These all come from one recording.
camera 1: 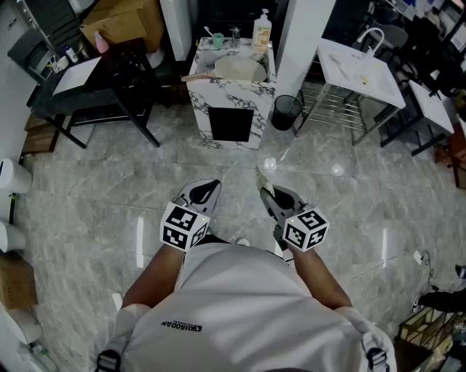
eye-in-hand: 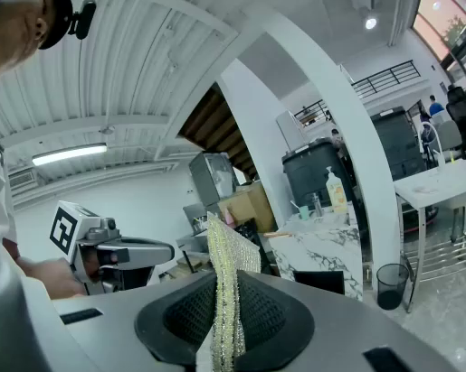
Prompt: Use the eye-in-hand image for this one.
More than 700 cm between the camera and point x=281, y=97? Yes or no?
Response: no

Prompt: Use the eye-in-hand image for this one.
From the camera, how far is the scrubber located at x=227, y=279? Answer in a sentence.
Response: Measured from the camera, the scrubber located at x=227, y=279 is 7 cm away.

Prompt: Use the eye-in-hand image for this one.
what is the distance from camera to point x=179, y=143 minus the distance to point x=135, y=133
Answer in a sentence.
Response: Relative to point x=135, y=133, point x=179, y=143 is further back by 57 cm.

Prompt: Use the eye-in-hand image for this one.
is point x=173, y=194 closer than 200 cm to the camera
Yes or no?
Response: no

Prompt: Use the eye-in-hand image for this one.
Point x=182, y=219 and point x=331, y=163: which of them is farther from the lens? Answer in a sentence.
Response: Of point x=182, y=219 and point x=331, y=163, the more distant from the viewpoint is point x=182, y=219.

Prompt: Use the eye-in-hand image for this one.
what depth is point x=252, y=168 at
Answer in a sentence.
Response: The estimated depth of point x=252, y=168 from the camera is 345 cm.

